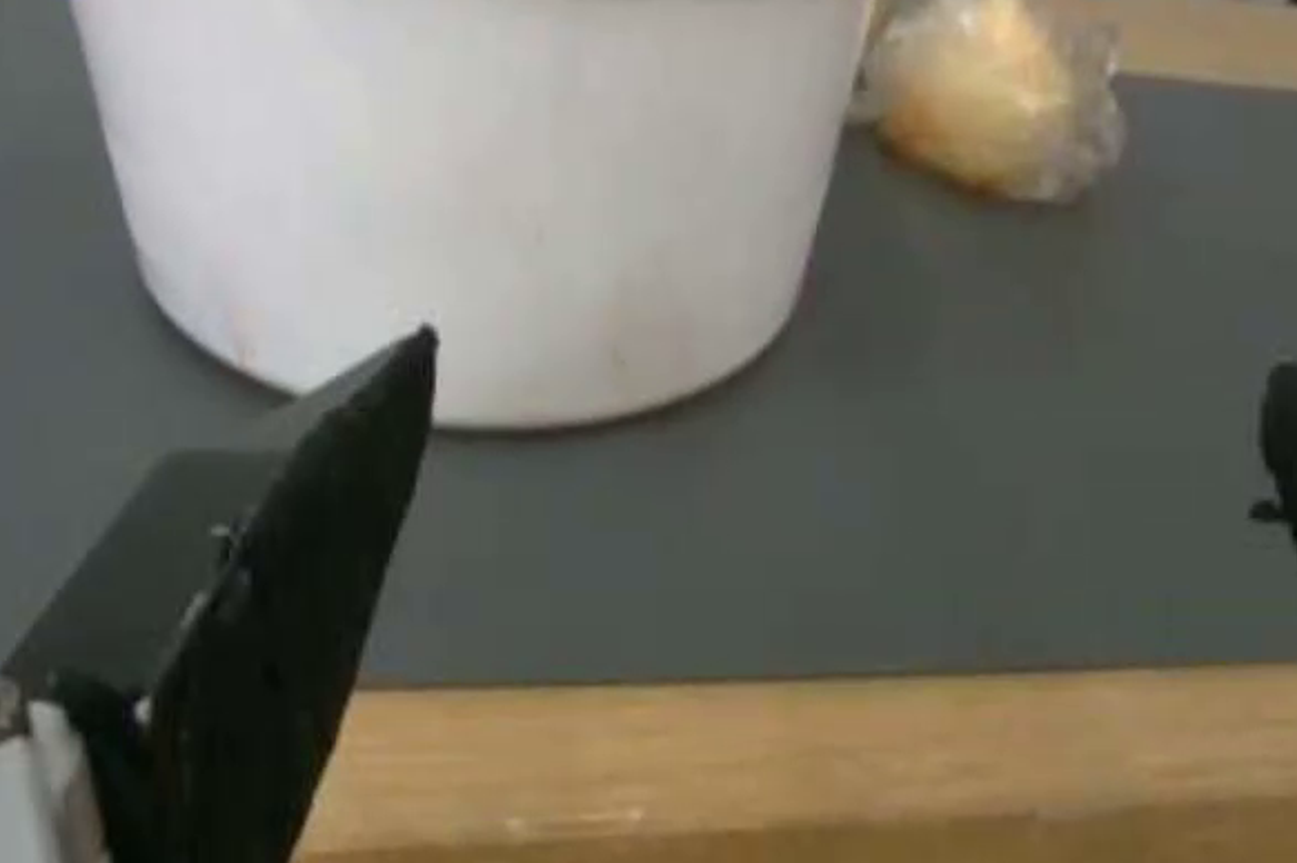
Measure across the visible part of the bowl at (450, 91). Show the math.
Actual size ≈ 17.3 cm
Edge pixels: (72, 15), (830, 169)
Size in pixels = sqrt((830 - 72)^2 + (169 - 15)^2) = 773 px
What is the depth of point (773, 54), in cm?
23.4
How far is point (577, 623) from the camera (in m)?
0.209
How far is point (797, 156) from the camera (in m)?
0.261
